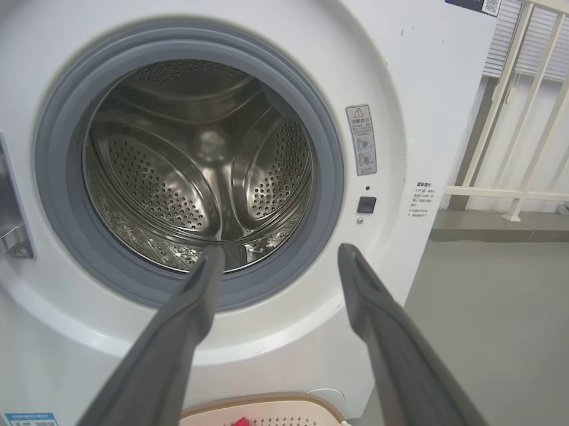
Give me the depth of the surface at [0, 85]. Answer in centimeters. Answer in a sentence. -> The camera sees the surface at [0, 85] at a depth of 24 cm.
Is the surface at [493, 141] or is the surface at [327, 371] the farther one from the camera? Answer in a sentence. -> Looking at the surface at [493, 141] and the surface at [327, 371], the one further back is the surface at [493, 141].
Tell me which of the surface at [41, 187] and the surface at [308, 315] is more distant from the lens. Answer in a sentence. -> In terms of distance to the camera, between the surface at [41, 187] and the surface at [308, 315] the larger belongs to the surface at [308, 315].
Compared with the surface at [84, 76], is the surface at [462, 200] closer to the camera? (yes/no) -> no
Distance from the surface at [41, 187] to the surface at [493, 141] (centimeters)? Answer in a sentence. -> The straight-line distance between the surface at [493, 141] and the surface at [41, 187] is 158 cm.
